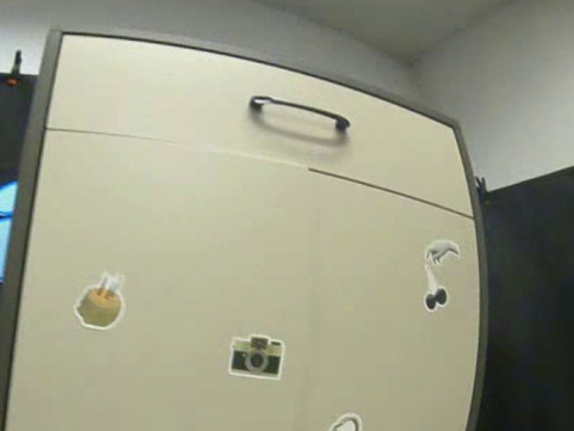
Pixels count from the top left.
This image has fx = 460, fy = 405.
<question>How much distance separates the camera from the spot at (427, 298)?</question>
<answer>About 52.4 centimetres.</answer>
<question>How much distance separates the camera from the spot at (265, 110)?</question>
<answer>About 48.9 centimetres.</answer>
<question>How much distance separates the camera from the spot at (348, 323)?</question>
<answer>About 45.8 centimetres.</answer>
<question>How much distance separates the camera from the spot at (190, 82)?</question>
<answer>About 45.3 centimetres.</answer>
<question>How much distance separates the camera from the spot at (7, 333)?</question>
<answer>About 29.5 centimetres.</answer>
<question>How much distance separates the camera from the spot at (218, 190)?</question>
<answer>About 42.8 centimetres.</answer>
